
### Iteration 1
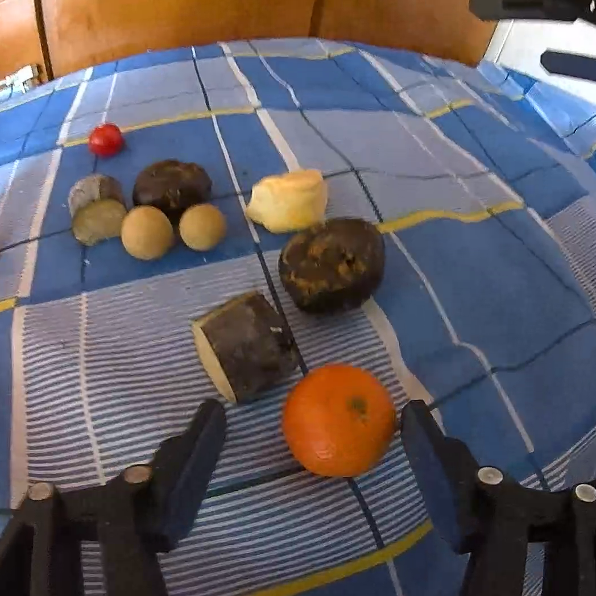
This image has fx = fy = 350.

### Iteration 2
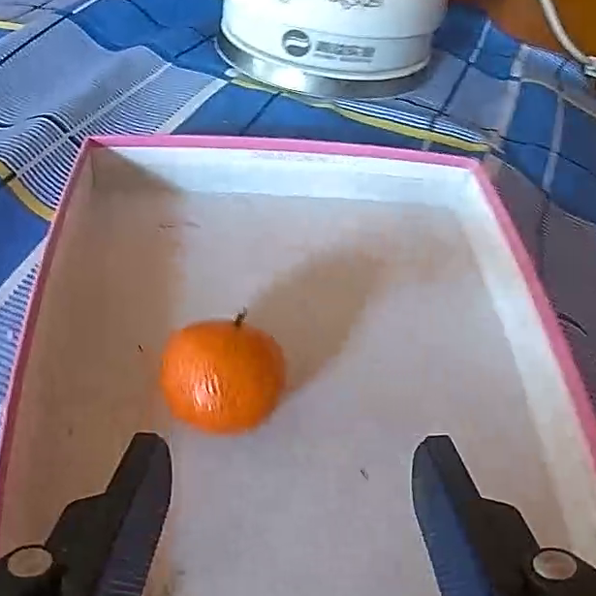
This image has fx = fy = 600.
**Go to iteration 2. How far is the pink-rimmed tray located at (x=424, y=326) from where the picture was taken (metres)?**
Roughly 0.236 m.

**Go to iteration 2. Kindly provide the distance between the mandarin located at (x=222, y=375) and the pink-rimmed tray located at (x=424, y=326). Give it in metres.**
About 0.098 m apart.

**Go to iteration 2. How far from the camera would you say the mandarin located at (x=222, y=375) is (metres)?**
0.171 m or so.

